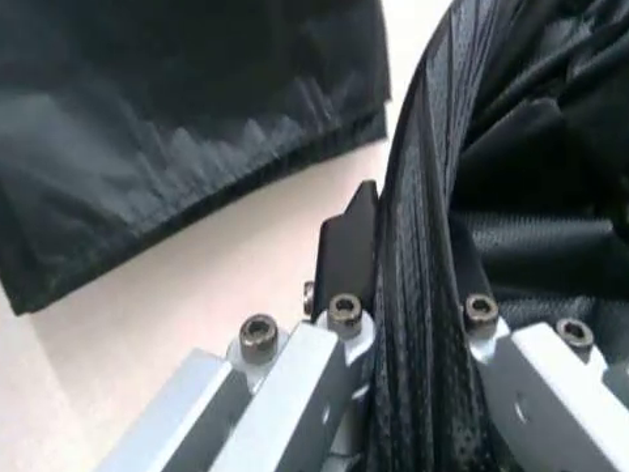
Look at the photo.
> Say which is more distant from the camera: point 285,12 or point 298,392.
point 285,12
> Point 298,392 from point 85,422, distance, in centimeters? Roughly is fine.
30
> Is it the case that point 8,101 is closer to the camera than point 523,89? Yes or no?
No
